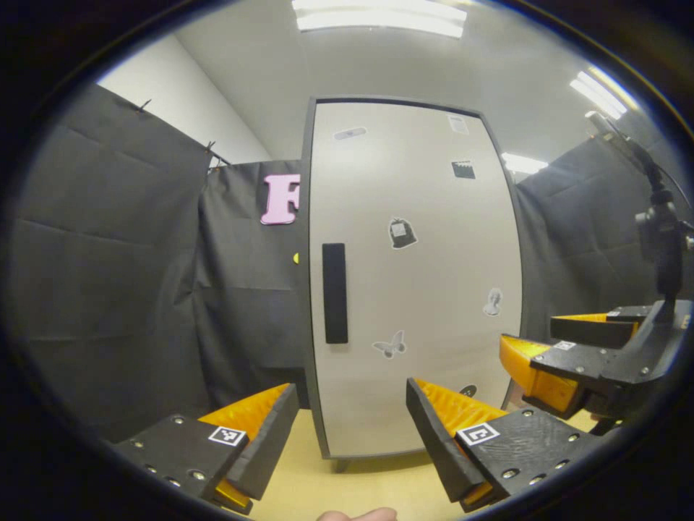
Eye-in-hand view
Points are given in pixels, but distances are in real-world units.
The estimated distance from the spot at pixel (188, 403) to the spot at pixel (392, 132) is 1.312 m.
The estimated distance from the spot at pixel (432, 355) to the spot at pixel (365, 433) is 0.218 m.
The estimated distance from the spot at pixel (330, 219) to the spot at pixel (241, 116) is 2.527 m.
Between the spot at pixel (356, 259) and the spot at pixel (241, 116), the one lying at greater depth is the spot at pixel (241, 116).
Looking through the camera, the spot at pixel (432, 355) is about 0.331 m away.
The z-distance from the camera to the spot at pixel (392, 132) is 0.368 m.
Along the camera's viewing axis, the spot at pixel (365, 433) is 0.315 m out.
